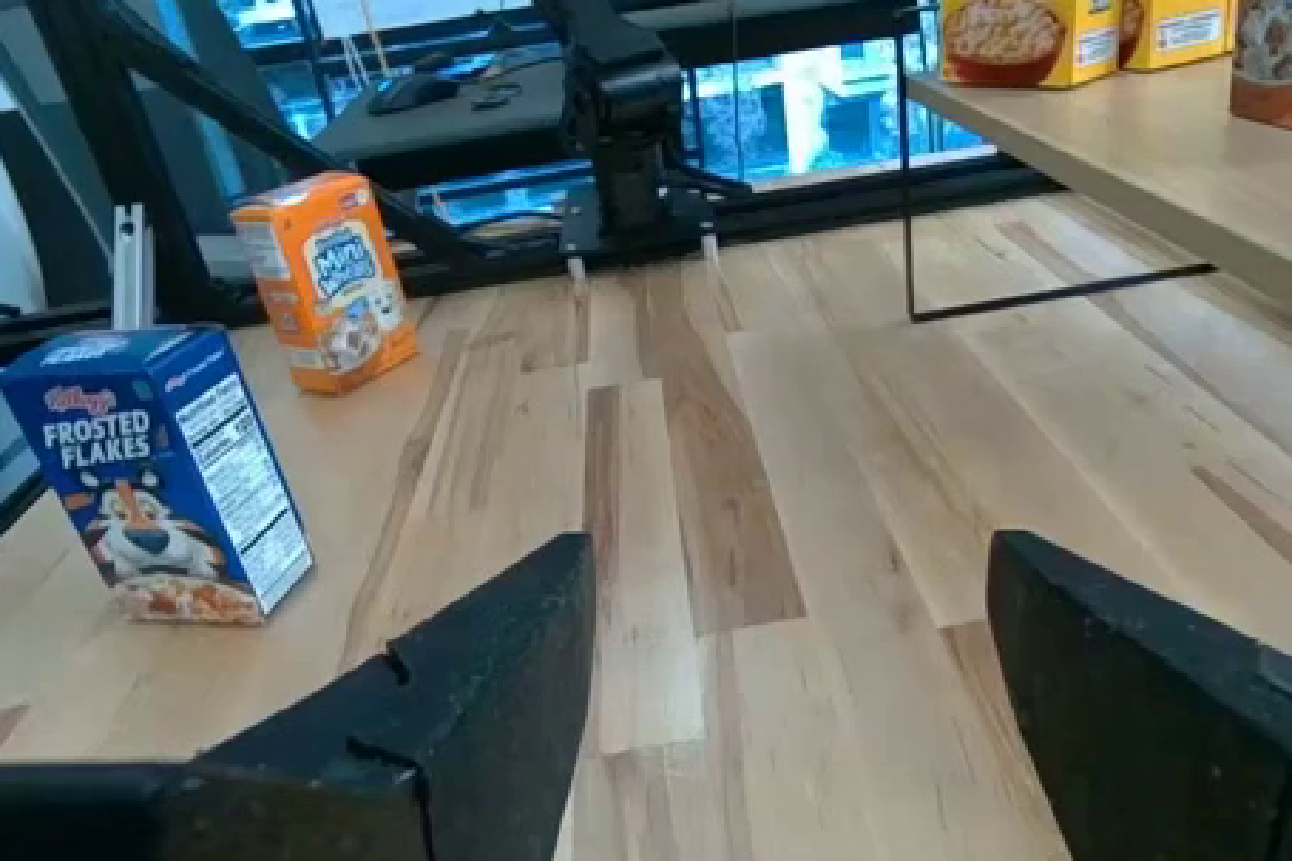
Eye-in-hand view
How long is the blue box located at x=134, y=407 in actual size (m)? roughly 0.130 metres
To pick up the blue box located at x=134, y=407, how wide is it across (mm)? roughly 86 millimetres
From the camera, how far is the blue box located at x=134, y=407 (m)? roughly 0.343 metres
